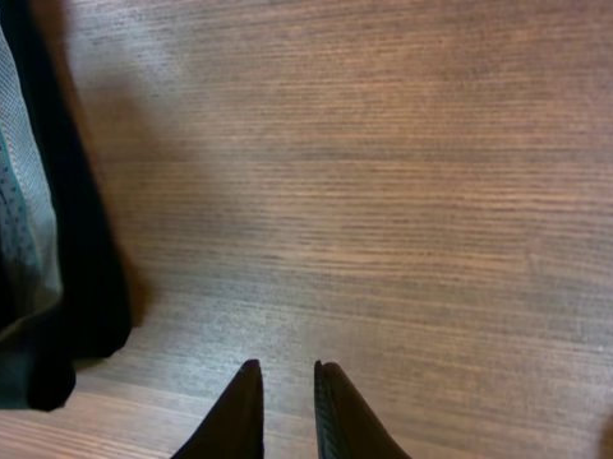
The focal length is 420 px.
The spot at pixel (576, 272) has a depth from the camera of 16.3 centimetres.
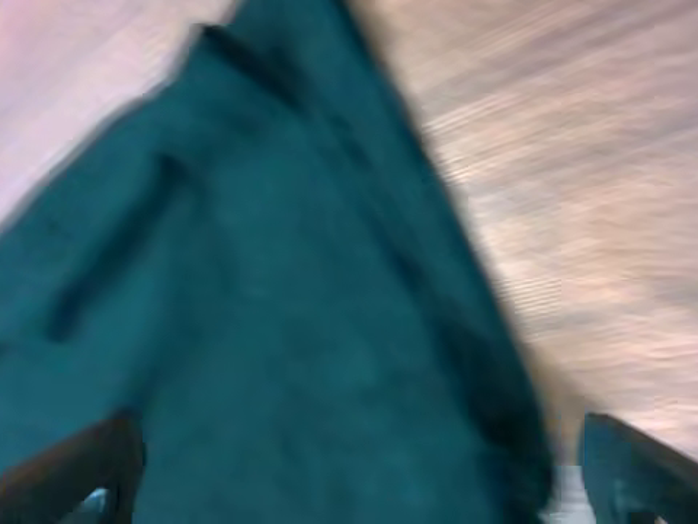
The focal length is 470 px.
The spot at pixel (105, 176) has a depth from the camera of 31.1 centimetres.
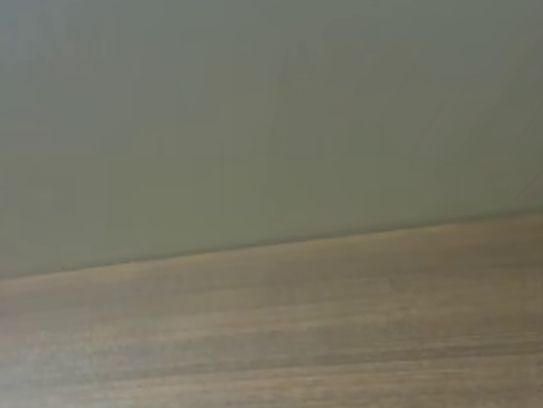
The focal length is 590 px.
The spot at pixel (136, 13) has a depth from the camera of 59.2 centimetres.
